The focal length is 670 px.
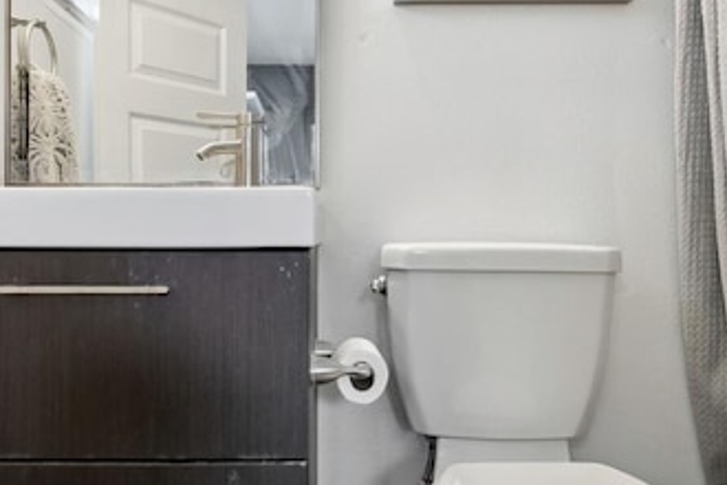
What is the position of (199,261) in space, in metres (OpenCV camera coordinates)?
(-0.21, 0.02, 0.85)

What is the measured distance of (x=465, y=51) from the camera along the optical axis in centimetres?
134

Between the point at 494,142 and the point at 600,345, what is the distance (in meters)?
0.44

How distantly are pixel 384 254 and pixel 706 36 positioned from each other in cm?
69

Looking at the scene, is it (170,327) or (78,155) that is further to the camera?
(78,155)

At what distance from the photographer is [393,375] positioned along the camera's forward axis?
1290mm

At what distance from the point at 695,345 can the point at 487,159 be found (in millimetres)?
523

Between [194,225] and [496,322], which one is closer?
[194,225]

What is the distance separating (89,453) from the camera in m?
0.84

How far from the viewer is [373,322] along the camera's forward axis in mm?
1323

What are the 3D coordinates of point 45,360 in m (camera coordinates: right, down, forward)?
(-0.41, 0.15, 0.84)

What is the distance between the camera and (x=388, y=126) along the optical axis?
1331 millimetres

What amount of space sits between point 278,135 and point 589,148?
61 cm

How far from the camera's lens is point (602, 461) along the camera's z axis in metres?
1.34

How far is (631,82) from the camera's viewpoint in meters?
1.35

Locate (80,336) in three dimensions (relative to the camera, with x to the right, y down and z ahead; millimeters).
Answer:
(-361, 120, 843)

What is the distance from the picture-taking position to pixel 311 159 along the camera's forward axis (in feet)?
4.28

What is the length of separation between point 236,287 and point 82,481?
0.32 metres

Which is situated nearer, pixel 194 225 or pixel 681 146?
pixel 194 225

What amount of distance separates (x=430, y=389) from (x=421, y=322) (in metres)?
0.12

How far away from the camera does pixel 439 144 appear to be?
1.33 metres
